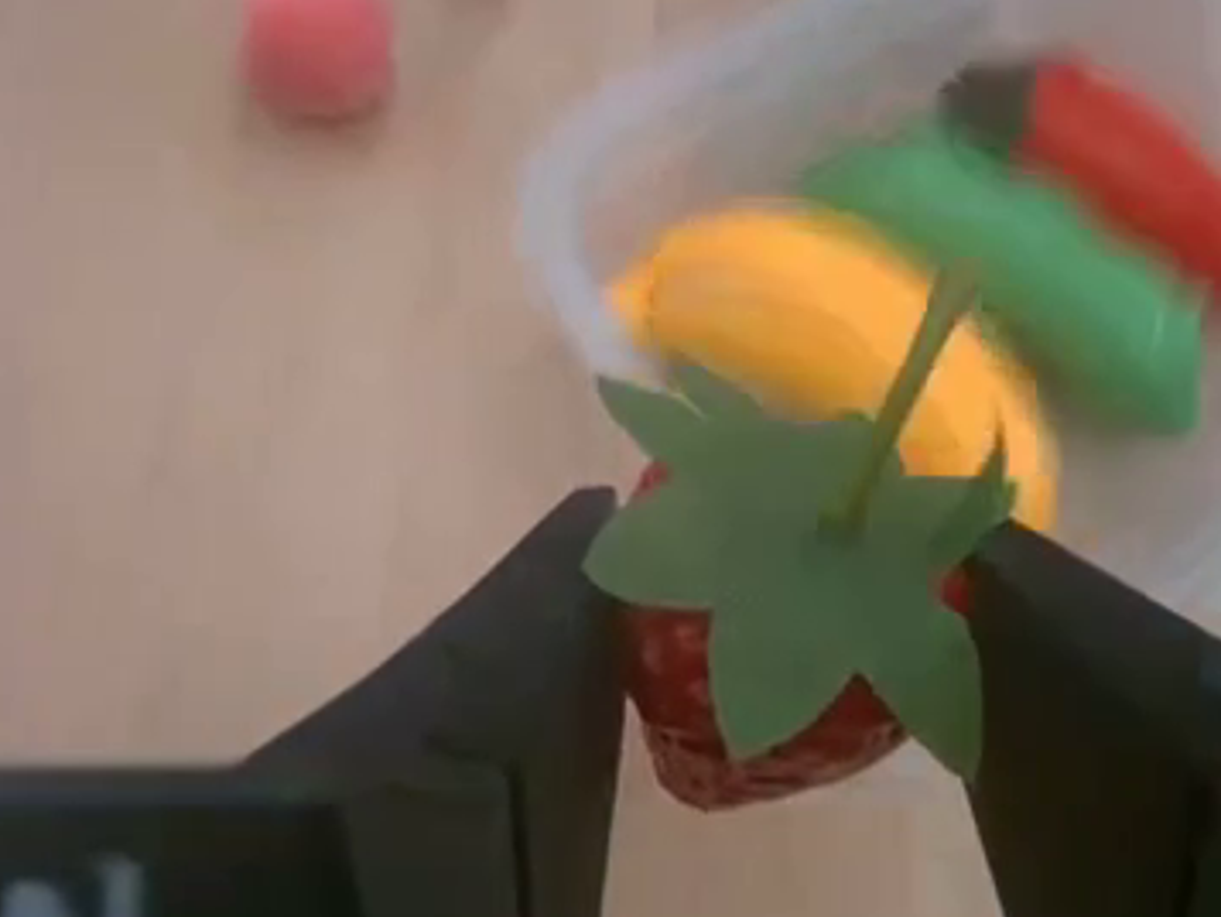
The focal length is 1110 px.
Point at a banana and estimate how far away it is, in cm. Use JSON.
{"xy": [771, 295], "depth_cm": 19.9}
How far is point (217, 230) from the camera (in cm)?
21.6
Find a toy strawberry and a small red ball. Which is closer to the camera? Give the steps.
Toy strawberry: pixel (778, 552), depth ≈ 8.8 cm
Small red ball: pixel (316, 18), depth ≈ 21.0 cm
Comparison: 8.8 < 21.0
Closer to the camera: toy strawberry
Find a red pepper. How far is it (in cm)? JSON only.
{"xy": [1082, 135], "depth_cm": 22.7}
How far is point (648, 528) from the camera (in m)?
0.090
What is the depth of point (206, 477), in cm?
20.2
